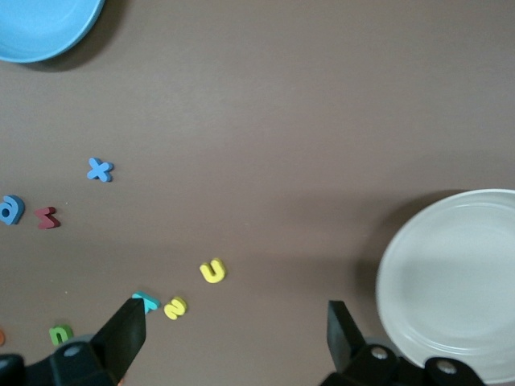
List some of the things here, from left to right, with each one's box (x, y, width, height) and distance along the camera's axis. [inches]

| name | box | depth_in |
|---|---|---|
| blue plate | [0, 0, 105, 63] | 13.3 |
| green letter | [49, 324, 24, 22] | 15.5 |
| white plate | [377, 189, 138, 194] | 12.6 |

